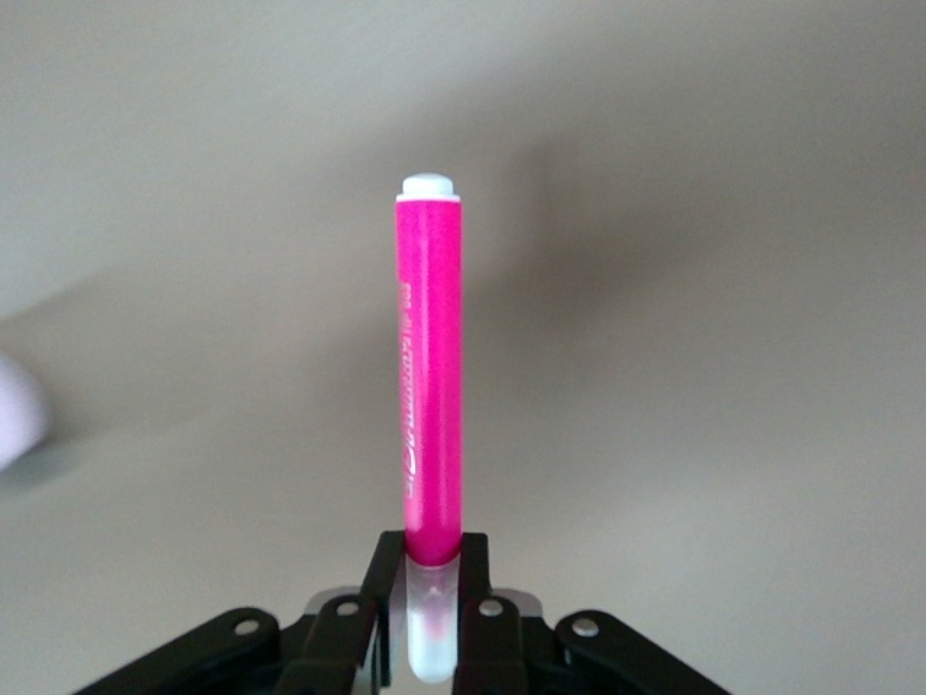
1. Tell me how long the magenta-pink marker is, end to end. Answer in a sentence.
From one end to the other, the magenta-pink marker is roughly 101 millimeters.
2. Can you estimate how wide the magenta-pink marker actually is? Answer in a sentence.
To fit around the magenta-pink marker, the fingers should spread 15 millimeters.
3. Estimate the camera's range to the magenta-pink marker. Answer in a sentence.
The z-distance from the camera to the magenta-pink marker is 132 millimeters.
